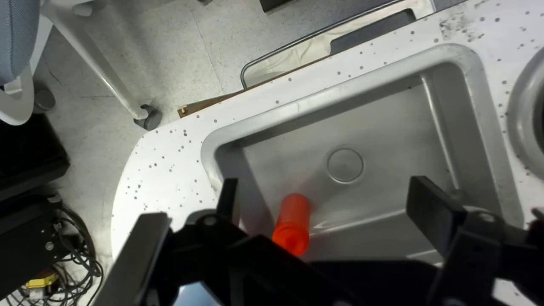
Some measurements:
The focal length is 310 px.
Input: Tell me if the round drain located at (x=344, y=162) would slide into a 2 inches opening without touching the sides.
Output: Yep
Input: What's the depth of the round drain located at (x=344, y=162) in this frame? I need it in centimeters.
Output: Around 34.4 centimeters
